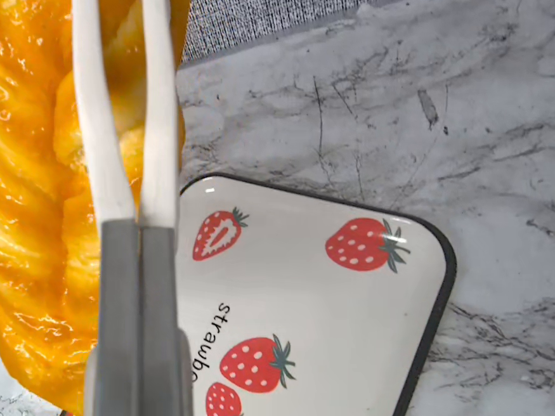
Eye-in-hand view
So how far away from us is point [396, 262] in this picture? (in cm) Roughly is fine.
40 centimeters
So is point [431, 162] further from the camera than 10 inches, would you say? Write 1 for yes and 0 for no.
1
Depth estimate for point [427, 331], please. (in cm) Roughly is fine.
36 centimeters
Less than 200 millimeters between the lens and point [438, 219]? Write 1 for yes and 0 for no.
0
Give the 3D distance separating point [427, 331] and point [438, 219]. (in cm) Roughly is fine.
10 centimeters
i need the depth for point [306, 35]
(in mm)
573 millimeters
